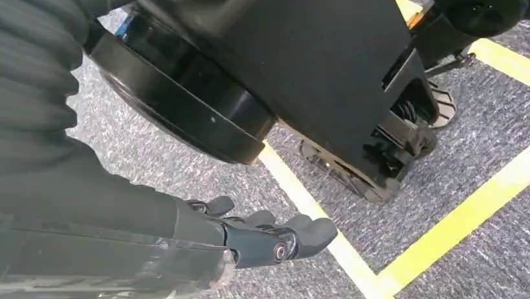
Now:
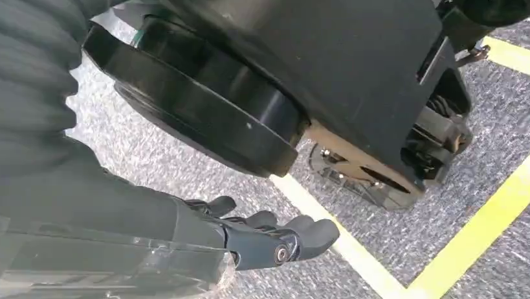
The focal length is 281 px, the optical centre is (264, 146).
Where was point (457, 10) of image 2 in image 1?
[444, 17]
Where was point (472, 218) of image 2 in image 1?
[446, 216]
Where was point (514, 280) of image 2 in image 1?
[475, 276]
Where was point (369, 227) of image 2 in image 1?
[349, 216]
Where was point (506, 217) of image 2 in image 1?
[476, 218]
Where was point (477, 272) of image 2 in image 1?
[442, 265]
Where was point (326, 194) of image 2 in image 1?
[313, 180]
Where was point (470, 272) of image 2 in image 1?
[436, 265]
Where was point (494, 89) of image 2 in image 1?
[486, 94]
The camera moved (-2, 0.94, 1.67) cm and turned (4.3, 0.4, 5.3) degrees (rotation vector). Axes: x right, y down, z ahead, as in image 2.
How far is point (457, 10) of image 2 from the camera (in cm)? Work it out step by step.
Match in image 1: (444, 17)
Lens distortion: small
With the camera's turn undone = (444, 17) rotated by (-4.3, -0.4, -5.3) degrees = (424, 27)
Shift in x = 424 - 457 = -33 px
Pixels from centre = 424 - 264 = 160 px
Depth = (focal length × move right - pixels from centre × move ahead) / shift = (281 × (-2) - 160 × 1.67) / (-33) = (-562 - 267.2) / (-33) = -829.2 / (-33) = 25.1 cm
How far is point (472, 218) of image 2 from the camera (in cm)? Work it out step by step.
Match in image 1: (446, 216)
Lens distortion: small
With the camera's turn undone = (446, 216) rotated by (-4.3, -0.4, -5.3) degrees = (453, 221)
Shift in x = 453 - 472 = -19 px
Pixels from centre = 453 - 264 = 189 px
Depth = (focal length × move right - pixels from centre × move ahead) / shift = (281 × (-2) - 189 × 1.67) / (-19) = (-562 - 315.63) / (-19) = -877.63 / (-19) = 46.2 cm
